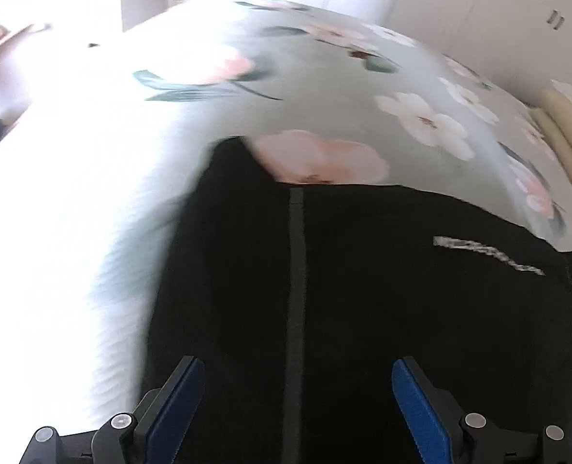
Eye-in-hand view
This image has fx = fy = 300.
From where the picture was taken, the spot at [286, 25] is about 0.59 meters away.
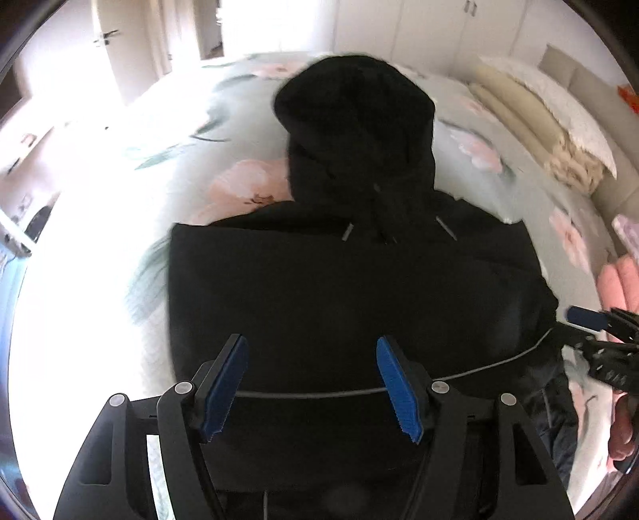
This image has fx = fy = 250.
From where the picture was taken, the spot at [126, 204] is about 0.28 meters away.
